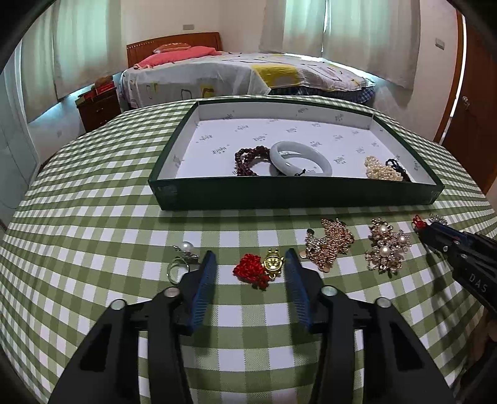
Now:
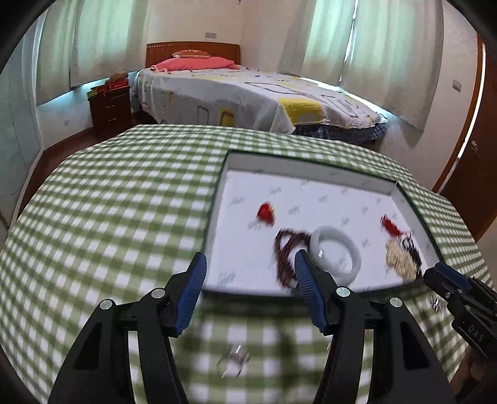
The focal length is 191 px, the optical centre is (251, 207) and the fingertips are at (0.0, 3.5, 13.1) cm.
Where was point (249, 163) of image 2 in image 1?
[217, 111]
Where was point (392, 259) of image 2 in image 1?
[372, 171]
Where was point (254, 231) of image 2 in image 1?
[219, 153]
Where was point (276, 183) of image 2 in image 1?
[244, 122]
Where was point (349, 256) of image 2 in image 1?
[319, 166]
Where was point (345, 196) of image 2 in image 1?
[316, 128]
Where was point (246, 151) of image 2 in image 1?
[212, 100]
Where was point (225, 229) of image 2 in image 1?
[192, 157]
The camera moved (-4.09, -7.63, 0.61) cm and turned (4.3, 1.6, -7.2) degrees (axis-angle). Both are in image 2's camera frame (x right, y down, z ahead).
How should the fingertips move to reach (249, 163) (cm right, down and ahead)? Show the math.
Match in image 1: (217, 111)
Lens distortion: too large to triangulate
Estimated depth ≈ 28.6 cm
Right of the camera = (x - centre x) × depth / focal length = (249 - 251) × 28.6 / 191 = -0.3 cm
Down from the camera = (y - centre y) × depth / focal length = (163 - 207) × 28.6 / 191 = -6.6 cm
Offset = (right, down, depth) - fingertips = (-0.3, -6.6, 28.6) - (0.0, 3.5, 13.1) = (-0.3, -10.1, 15.5) cm
Is that point where the fingertips would close? no
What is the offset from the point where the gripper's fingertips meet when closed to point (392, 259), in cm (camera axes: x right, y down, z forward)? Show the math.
Match in image 1: (372, 171)
Lens distortion: too large to triangulate
Estimated depth ≈ 19.1 cm
Right of the camera ≈ 18.2 cm
Down from the camera ≈ 6.6 cm
Offset = (right, down, depth) - fingertips = (18.2, 6.6, 19.1) - (0.0, 3.5, 13.1) = (18.2, 3.1, 6.0) cm
Is that point where the fingertips would close? no
